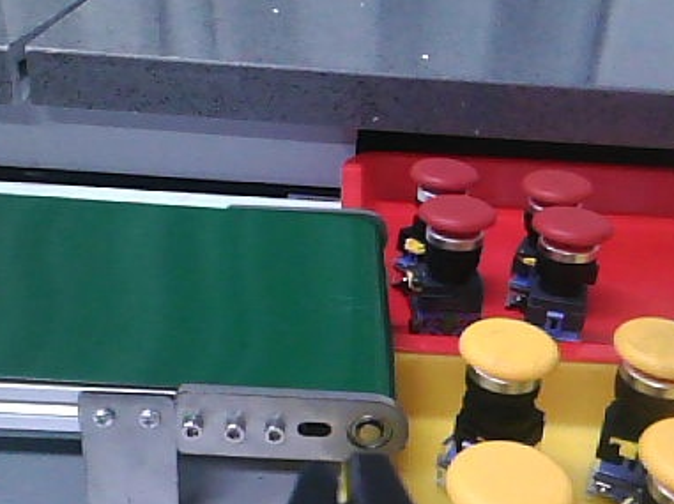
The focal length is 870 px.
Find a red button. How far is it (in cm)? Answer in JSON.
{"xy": [459, 216], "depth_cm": 42.1}
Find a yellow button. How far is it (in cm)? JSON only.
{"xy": [510, 487], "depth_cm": 25.8}
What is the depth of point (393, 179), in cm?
60.8
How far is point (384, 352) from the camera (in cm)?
33.0
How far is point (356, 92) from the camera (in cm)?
57.3
